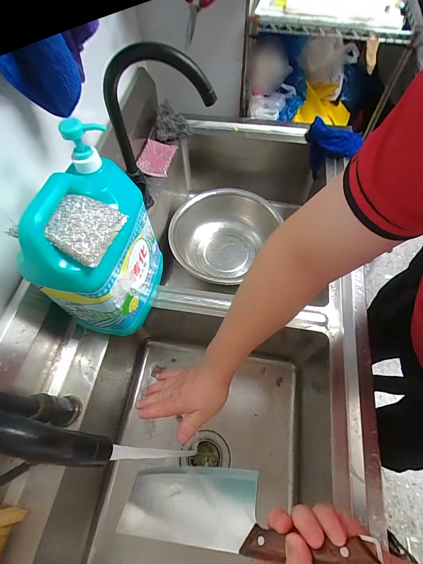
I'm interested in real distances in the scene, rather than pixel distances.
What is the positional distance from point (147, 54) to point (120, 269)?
1.054 feet

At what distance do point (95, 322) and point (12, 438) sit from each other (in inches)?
11.91

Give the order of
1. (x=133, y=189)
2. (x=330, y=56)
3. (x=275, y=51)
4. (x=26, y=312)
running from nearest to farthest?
1. (x=133, y=189)
2. (x=26, y=312)
3. (x=275, y=51)
4. (x=330, y=56)

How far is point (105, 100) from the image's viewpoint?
50.0 cm

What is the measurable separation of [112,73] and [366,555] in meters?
0.67

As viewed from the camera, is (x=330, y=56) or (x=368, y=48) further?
(x=368, y=48)

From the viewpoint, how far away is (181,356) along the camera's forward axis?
0.80 meters

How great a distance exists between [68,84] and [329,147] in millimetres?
658

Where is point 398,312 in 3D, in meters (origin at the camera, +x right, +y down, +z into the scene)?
(0.328, 0.053, 0.518)

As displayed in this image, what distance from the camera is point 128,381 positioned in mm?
719

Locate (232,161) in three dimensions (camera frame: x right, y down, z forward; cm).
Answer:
(7.2, -42.5, 104.2)

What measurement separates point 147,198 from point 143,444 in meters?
0.58

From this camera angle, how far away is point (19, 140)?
1.482ft

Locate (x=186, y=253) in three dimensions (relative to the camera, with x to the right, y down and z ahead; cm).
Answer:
(-7.5, -8.7, 90.1)

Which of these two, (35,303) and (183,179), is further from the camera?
(183,179)

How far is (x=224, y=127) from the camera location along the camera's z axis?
869mm

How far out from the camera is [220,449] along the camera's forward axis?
680 millimetres

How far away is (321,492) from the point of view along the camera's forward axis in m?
0.64

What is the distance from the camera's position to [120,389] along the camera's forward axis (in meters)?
0.70

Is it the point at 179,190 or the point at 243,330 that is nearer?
the point at 243,330

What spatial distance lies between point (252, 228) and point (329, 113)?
452mm

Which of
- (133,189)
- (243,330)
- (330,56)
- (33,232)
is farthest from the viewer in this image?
(330,56)

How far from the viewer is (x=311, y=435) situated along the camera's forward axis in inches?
27.84
